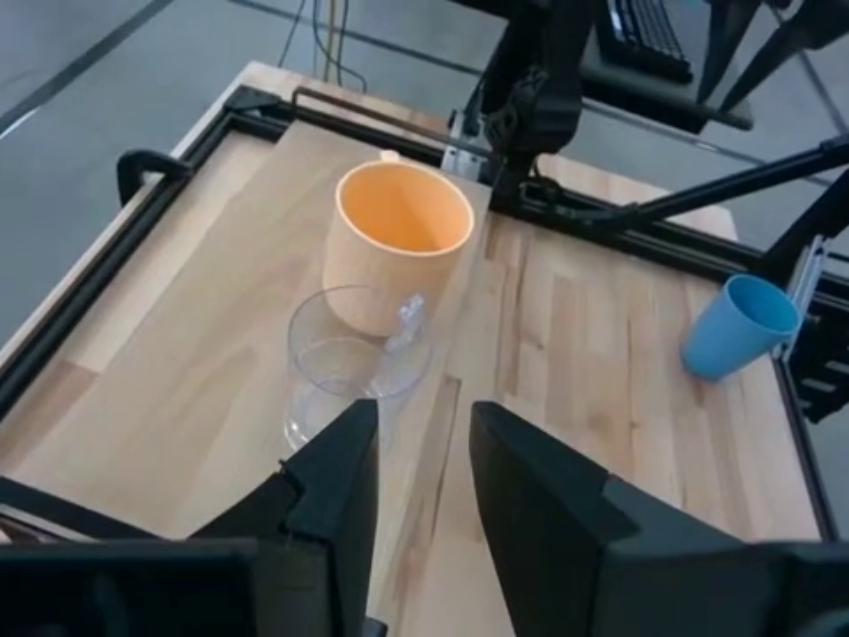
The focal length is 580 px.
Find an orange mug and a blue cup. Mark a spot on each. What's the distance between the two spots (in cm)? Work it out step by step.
Orange mug: pixel (402, 223), depth: about 38.9 cm
Blue cup: pixel (749, 319), depth: about 55.8 cm
Gap across the image: about 35.5 cm
Depth gap = 55.8 - 38.9 = 16.9 cm
Straight-line distance = sqrt(gap across the image^2 + depth gap^2) = sqrt(35.5^2 + 16.9^2) = 39.3 cm
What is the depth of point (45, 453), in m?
0.305
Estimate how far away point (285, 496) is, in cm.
6.8
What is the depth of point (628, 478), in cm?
53.6
